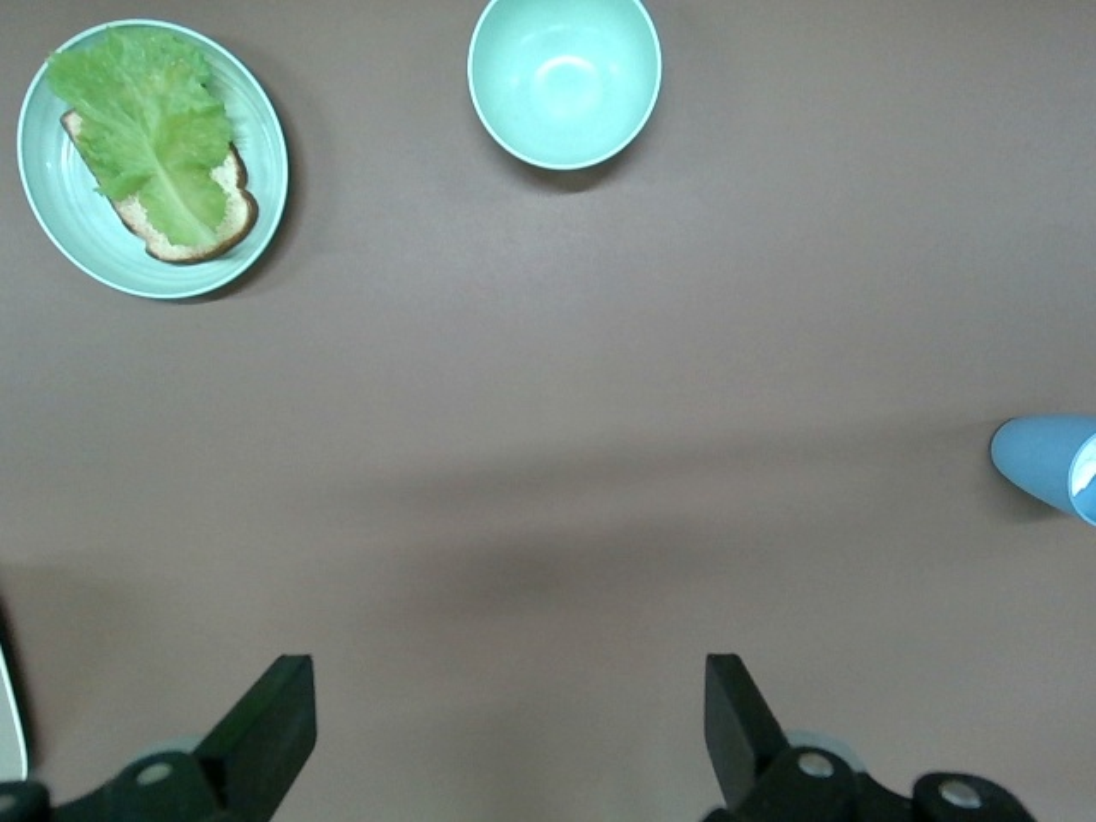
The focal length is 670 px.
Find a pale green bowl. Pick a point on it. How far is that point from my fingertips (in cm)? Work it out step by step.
Where the fingertips would meet: pixel (511, 669), depth ≈ 16.4 cm
Pale green bowl: pixel (565, 72), depth ≈ 50.1 cm
Ahead = object depth - fingertip depth = 50.1 - 16.4 = 33.7 cm
Right of the fingertips ≈ 2.0 cm
Down from the fingertips ≈ -32.4 cm
Total distance = sqrt(ahead^2 + right^2 + down^2) = sqrt(33.7^2 + 2.0^2 + (-32.4)^2) = 46.8 cm
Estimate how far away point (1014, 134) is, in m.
0.518
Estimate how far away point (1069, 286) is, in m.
0.537
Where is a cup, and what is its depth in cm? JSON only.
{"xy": [1045, 452], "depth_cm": 49.0}
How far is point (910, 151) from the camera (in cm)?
52.0
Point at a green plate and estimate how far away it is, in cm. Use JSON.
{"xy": [77, 218], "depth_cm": 51.4}
